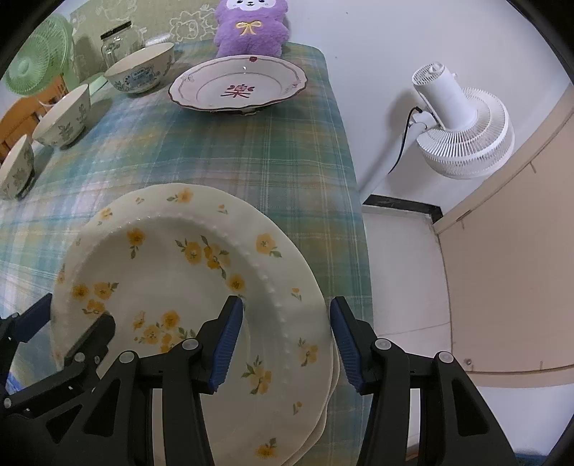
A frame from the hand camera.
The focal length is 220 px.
<question>Range to pixel (455, 351)? Report lengths in centimeters. Reply in plain English.</question>
<answer>In camera coordinates, pixel (455, 351) has a depth of 79.8 centimeters.</answer>
<question>Camera-to-pixel (398, 184) range? Report lengths in centimeters. Reply in plain English.</question>
<answer>In this image, the depth of pixel (398, 184) is roughly 89.2 centimeters.</answer>
<question>Depth reading at pixel (337, 125)? Report lengths in centimeters. Reply in plain English.</question>
<answer>The scene depth at pixel (337, 125) is 23.2 centimeters.</answer>
<question>I want the one farther from the camera, pixel (125, 110) or pixel (241, 369). Reply in plain English.</question>
<answer>Looking at pixel (125, 110) and pixel (241, 369), the one further back is pixel (125, 110).</answer>
